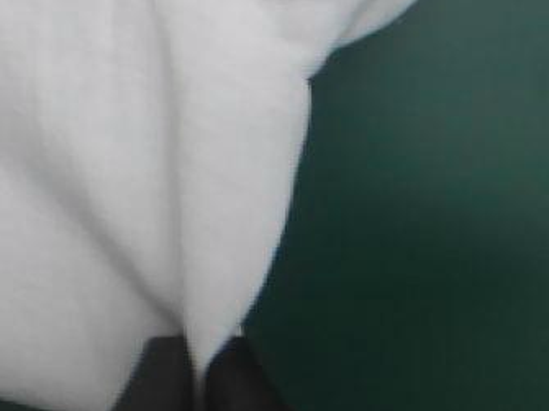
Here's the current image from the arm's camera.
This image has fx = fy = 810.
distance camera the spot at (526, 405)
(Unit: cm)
About 16.1 cm

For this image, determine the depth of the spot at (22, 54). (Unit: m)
About 0.138 m

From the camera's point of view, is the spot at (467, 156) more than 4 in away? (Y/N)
Y

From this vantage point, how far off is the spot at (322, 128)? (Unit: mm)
About 152 mm

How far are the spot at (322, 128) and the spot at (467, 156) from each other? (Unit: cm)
About 2.7 cm

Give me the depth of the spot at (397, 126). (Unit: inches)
About 6.0 in

